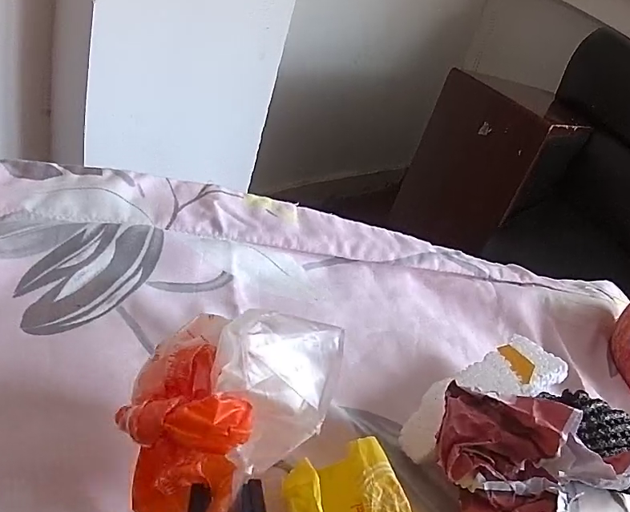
What's the z-distance of the point at column 315, row 413 from the camera (meters)? Digits only. Answer: 0.132
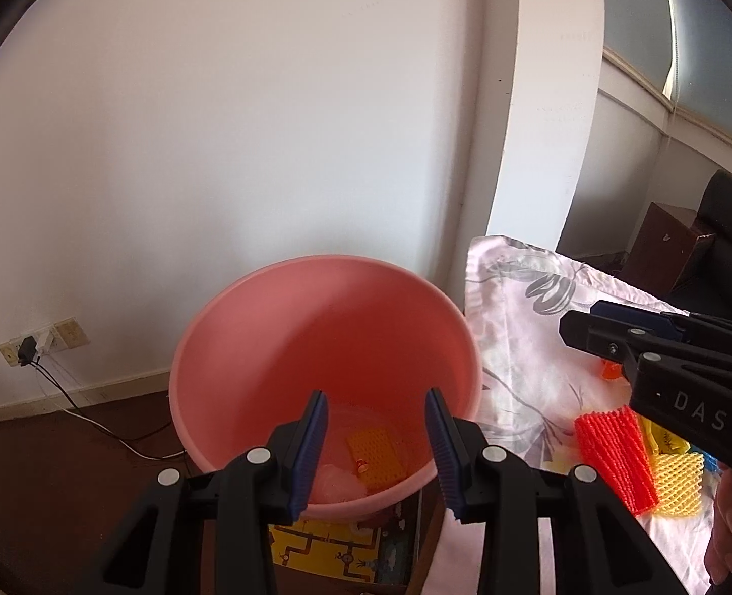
What's the z-distance of the point at column 369, row 54 from the camera (meters)? Digits only. Answer: 0.423
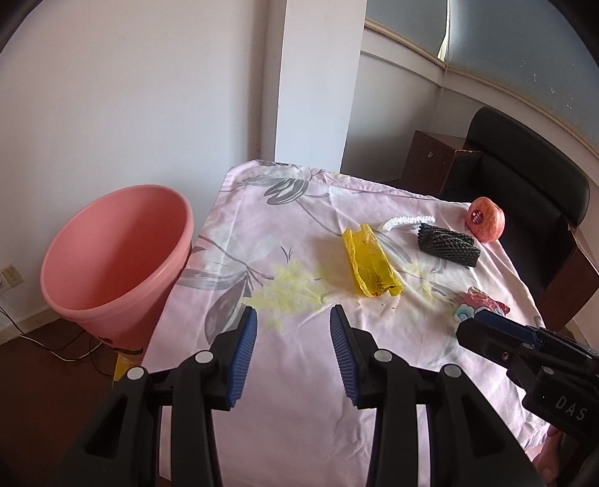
What's the z-distance of the point at column 303, row 244 from the camera (meters)? Digits only. Answer: 0.284
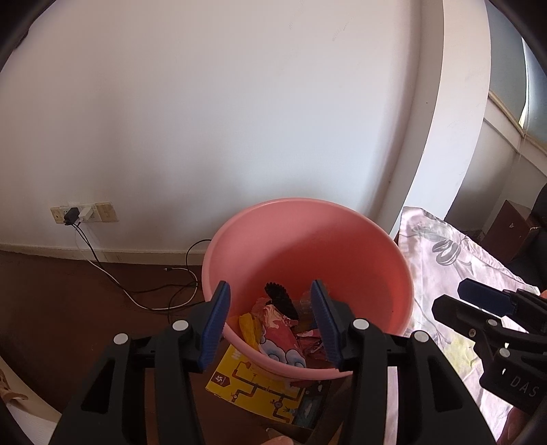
What's the z-distance of the point at column 329, row 162 from the camera (meters)? Digits only. Answer: 0.588
